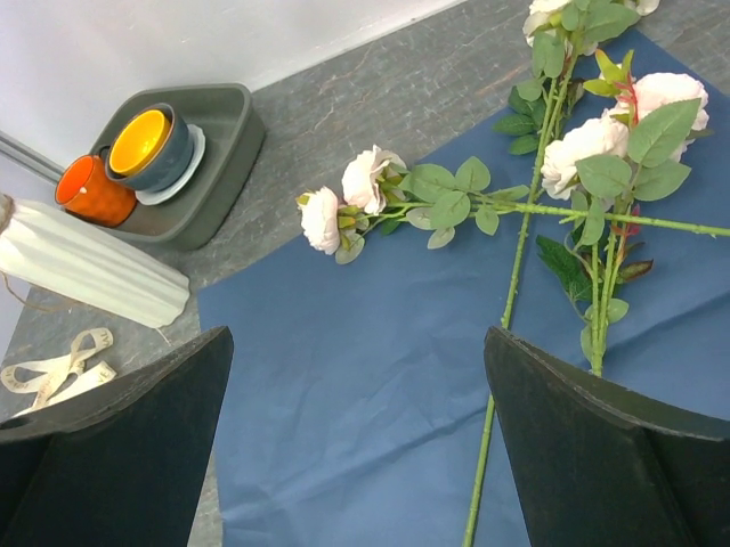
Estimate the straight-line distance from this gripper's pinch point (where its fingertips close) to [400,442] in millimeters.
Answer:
262

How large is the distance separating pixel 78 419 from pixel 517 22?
23.08 inches

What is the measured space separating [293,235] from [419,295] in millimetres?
189

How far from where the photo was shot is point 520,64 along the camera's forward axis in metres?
0.485

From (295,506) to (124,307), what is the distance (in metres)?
0.305

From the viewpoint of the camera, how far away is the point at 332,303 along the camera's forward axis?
1.545ft

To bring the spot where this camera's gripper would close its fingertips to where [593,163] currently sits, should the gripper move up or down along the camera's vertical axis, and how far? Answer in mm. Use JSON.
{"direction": "up", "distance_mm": 107}

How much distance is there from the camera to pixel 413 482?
360 mm

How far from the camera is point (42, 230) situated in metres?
0.436

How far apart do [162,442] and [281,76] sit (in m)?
0.693

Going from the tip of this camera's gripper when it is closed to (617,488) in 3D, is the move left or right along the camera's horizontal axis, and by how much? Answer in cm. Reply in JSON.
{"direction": "right", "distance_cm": 4.4}

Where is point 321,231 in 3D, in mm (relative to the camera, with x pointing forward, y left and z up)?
(450, 42, 43)

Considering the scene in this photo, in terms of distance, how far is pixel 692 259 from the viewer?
32.9cm

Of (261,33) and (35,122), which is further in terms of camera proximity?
(35,122)

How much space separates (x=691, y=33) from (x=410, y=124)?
278 millimetres

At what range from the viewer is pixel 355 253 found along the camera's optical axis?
0.479 m

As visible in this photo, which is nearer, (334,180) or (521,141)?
(521,141)

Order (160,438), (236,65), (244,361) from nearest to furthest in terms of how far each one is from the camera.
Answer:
(160,438), (244,361), (236,65)

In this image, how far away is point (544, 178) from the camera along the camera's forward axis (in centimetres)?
40.1

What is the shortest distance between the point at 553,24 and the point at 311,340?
395 mm

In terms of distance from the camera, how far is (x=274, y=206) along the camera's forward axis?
1.889 ft

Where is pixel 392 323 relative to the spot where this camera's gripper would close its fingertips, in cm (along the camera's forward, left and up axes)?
(27.9, -3.0, -2.6)

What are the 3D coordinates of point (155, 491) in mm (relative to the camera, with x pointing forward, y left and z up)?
(95, 44, -47)

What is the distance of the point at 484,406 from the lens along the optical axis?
14.15 inches

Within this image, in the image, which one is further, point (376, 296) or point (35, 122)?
point (35, 122)

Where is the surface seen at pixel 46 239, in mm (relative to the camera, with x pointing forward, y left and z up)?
(436, 314, 34)

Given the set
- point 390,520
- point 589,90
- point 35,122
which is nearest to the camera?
point 390,520
